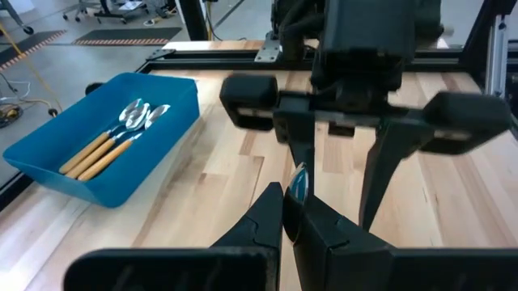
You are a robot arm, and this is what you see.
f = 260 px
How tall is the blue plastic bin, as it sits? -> 6.5 centimeters
